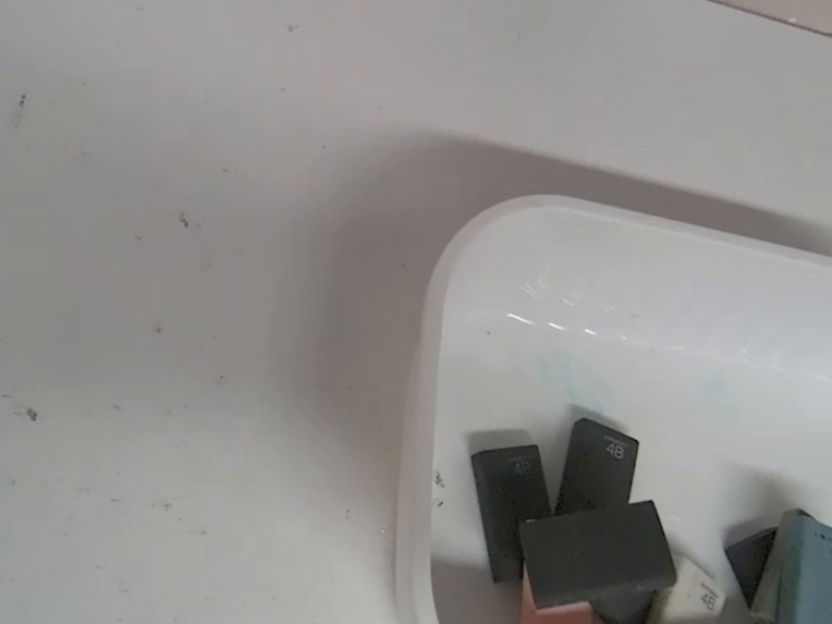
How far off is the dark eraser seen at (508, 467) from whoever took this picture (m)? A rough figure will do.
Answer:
0.27 meters
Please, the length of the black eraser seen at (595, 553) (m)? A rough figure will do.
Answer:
0.05 meters
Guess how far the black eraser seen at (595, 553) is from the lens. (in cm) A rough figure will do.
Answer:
23 centimeters
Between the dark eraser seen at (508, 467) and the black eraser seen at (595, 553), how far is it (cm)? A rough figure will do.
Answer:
5 centimeters
